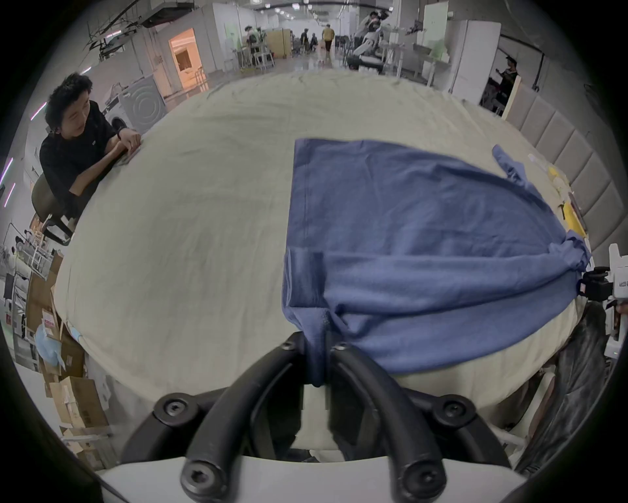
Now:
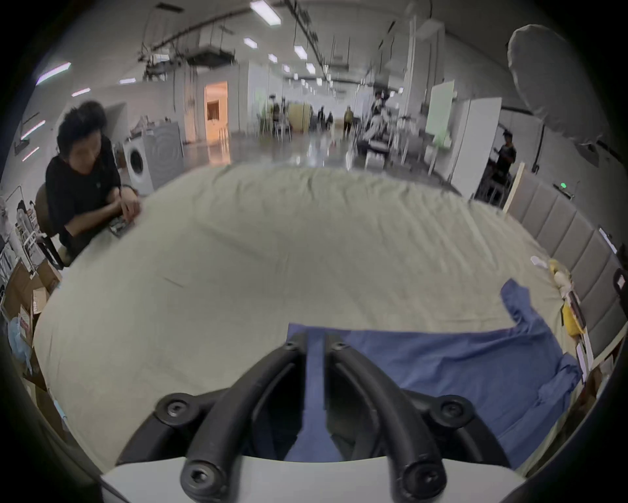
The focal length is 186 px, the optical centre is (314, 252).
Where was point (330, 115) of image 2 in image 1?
[313, 37]
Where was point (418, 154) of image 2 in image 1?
[414, 70]
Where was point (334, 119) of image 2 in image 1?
[319, 40]
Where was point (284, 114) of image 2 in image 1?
[262, 43]
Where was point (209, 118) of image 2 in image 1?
[181, 68]
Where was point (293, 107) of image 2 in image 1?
[271, 34]
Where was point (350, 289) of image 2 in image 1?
[347, 123]
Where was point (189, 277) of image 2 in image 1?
[204, 143]
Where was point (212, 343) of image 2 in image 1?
[230, 166]
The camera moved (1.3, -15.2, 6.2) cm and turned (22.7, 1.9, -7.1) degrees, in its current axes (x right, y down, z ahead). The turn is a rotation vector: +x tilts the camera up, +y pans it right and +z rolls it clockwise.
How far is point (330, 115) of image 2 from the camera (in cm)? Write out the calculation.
In image 1: (313, 37)
Lens distortion: too large to triangulate
Depth ≈ 534.0 cm
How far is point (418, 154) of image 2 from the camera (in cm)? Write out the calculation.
In image 1: (414, 70)
Lens distortion: too large to triangulate
Depth ≈ 411.7 cm
